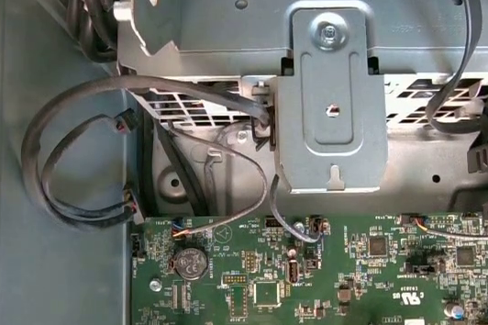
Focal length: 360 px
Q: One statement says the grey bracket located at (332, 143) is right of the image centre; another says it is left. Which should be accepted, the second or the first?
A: the first
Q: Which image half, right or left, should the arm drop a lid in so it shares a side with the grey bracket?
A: right
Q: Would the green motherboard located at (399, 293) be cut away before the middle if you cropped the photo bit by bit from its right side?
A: yes
